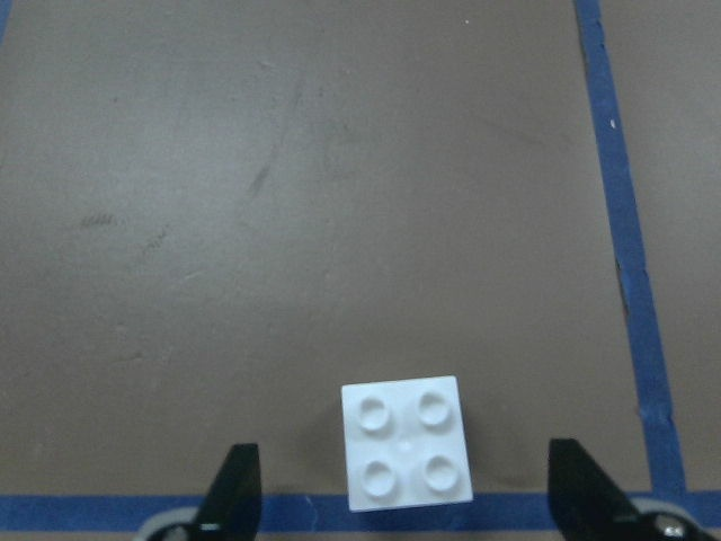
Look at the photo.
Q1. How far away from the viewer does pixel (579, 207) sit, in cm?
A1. 17.8

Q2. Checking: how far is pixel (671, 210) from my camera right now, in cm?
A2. 17.7

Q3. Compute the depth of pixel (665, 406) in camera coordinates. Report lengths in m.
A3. 0.157

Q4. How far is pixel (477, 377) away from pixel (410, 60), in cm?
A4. 12.1

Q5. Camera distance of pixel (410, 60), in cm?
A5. 20.1

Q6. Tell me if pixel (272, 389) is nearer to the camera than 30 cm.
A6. Yes.

